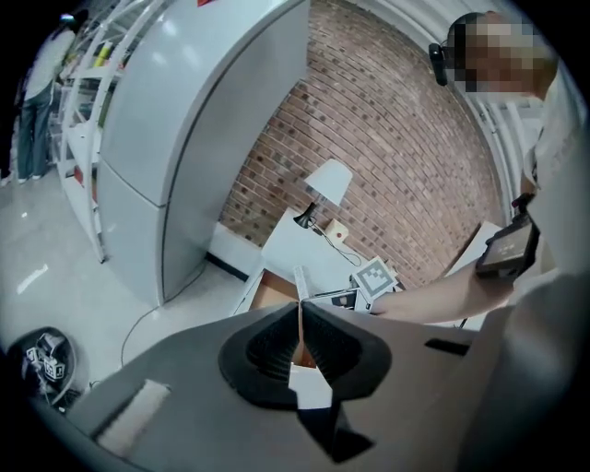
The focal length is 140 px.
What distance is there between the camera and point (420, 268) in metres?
1.091

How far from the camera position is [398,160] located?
76.1 cm

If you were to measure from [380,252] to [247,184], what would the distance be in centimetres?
112.8

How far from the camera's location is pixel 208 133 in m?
0.344

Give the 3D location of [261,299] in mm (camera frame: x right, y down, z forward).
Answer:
(-144, 267, 524)

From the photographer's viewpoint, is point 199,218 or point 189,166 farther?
point 199,218

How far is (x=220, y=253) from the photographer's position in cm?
103.5

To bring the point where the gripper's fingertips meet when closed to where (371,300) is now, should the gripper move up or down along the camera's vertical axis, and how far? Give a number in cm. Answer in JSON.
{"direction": "down", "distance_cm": 6.7}

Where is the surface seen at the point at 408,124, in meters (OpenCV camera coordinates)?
(0.768, -0.748, 0.652)

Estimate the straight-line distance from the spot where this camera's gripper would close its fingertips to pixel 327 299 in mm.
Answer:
169

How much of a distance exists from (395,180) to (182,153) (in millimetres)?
1147

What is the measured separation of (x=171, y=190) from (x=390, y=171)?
3.801 feet

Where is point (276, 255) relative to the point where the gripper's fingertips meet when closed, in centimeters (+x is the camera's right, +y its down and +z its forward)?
(-6.7, 1.0, 27.9)

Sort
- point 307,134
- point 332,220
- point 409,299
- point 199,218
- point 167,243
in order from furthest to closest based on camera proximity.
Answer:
point 332,220 → point 307,134 → point 199,218 → point 167,243 → point 409,299

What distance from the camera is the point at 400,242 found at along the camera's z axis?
99.5 cm

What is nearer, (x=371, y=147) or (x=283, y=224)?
(x=283, y=224)

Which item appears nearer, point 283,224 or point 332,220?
point 283,224

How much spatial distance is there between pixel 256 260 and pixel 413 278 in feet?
5.011

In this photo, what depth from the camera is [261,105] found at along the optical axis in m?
0.486

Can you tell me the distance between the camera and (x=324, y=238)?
810 mm

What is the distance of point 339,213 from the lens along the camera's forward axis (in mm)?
929

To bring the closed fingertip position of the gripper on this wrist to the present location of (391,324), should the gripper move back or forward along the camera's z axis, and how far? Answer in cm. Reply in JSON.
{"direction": "back", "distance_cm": 5.4}

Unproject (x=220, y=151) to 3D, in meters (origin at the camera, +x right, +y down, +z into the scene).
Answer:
(-0.308, -0.331, 0.474)

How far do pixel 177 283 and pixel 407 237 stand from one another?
1.722 m

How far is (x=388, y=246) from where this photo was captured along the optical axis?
101.2 cm

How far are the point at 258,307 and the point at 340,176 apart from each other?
0.664 meters

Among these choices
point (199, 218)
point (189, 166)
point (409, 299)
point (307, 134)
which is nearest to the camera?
point (409, 299)
